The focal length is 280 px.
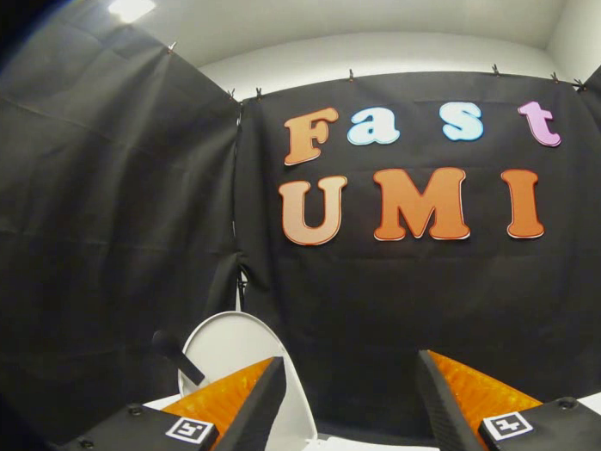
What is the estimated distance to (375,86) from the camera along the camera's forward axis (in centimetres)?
130.7

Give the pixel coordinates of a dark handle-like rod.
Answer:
[177,355]

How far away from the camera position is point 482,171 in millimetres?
980

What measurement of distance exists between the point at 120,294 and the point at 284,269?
33.09 inches

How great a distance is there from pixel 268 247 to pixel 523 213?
1.27 metres

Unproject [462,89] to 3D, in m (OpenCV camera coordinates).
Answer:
(0.779, -0.834, 1.077)

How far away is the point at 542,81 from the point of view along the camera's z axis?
0.84 meters

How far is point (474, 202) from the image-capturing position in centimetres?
98.4

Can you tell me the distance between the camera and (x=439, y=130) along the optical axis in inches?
43.49

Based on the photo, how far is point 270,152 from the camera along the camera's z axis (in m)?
1.56

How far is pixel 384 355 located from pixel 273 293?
0.69 metres

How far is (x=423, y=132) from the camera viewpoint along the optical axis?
1142mm

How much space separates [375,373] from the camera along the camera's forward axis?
1102mm

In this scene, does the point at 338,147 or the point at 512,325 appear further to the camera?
the point at 338,147

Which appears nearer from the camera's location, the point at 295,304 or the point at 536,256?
the point at 536,256

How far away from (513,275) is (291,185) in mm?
1178

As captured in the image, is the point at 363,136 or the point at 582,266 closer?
the point at 582,266

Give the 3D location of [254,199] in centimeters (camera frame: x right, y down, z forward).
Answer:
(-26.1, -16.7, 152.5)
